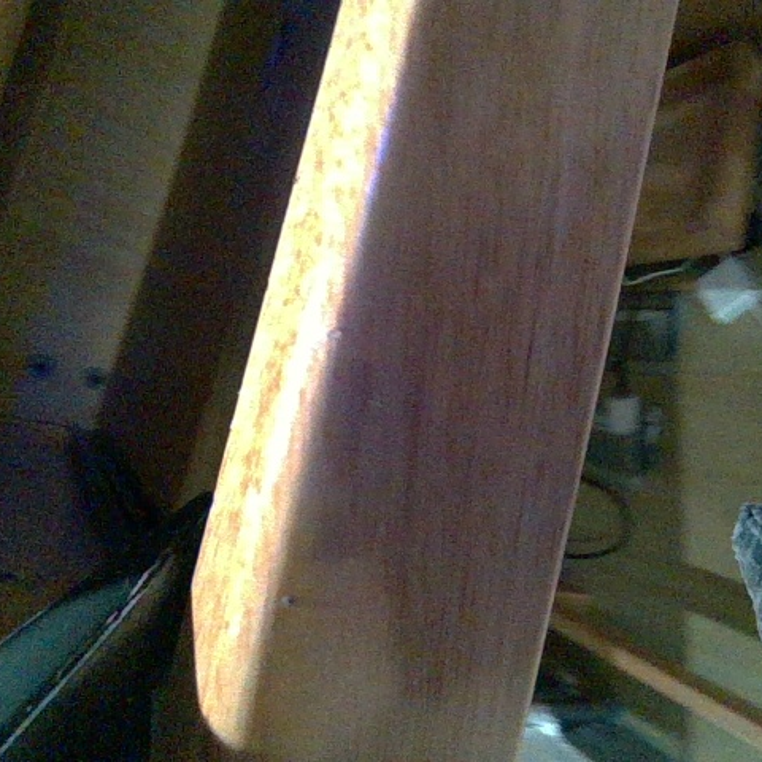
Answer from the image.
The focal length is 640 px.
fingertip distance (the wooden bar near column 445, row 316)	43 millimetres
